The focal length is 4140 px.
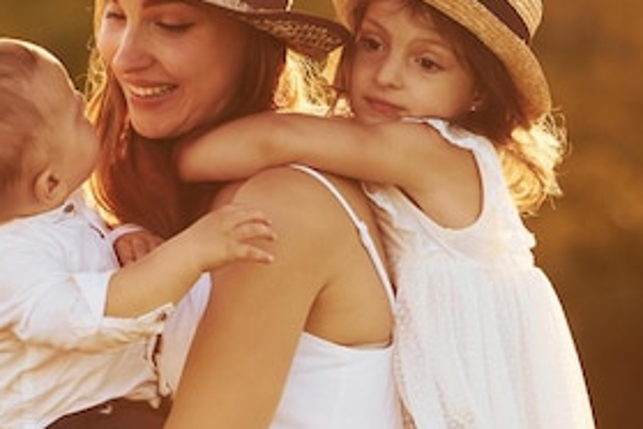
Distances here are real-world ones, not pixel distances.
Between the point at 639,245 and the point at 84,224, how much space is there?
584 inches

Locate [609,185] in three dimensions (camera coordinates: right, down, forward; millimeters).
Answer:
(1510, -151, 21676)

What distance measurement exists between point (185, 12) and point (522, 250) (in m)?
0.58

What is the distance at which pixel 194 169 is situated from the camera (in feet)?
18.3

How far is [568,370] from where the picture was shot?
18.8 feet

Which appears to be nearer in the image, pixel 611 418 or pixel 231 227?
pixel 231 227

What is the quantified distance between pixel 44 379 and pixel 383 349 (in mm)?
458

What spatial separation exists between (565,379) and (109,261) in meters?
0.65

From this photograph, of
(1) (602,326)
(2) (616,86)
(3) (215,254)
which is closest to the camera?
(3) (215,254)

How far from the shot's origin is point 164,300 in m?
5.31

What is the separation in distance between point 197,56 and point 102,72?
488mm

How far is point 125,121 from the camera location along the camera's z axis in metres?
5.88

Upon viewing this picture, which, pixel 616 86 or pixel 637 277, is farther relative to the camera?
pixel 616 86

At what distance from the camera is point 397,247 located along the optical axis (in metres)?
5.55

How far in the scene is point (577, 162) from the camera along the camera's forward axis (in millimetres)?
23755

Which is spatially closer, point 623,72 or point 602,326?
point 602,326

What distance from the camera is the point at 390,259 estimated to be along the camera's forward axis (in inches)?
218

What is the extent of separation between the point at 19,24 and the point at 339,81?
1353 inches

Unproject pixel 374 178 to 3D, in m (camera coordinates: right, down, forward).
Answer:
(0.07, -0.05, 5.50)

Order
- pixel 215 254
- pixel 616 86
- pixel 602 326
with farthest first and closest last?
pixel 616 86, pixel 602 326, pixel 215 254

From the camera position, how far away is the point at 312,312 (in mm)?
5387

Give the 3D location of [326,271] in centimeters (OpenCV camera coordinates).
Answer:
(1, 7, 531)

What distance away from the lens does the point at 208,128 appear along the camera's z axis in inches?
227
